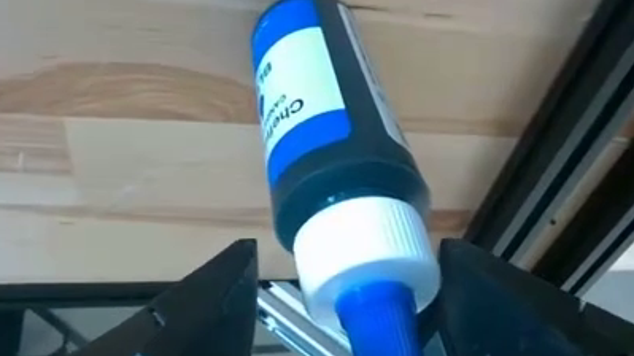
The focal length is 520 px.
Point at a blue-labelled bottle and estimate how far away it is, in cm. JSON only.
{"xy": [350, 194], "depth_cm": 10.2}
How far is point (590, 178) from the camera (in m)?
0.230
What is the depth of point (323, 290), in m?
0.095
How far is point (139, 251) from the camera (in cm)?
22.9
